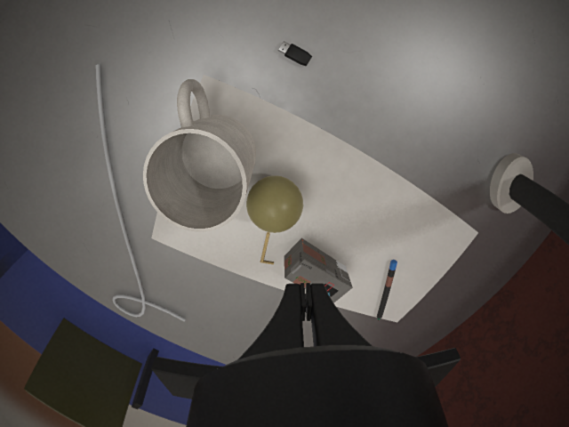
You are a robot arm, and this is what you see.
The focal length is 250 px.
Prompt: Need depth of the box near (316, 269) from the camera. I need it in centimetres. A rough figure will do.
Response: 28

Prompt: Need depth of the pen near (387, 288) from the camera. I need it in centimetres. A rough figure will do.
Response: 34

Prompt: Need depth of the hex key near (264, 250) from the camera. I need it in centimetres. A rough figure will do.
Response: 31

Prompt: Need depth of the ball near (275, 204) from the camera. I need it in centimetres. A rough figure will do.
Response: 22

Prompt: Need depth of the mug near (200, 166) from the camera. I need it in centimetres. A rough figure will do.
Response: 26

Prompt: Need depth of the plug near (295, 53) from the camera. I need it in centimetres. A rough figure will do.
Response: 20

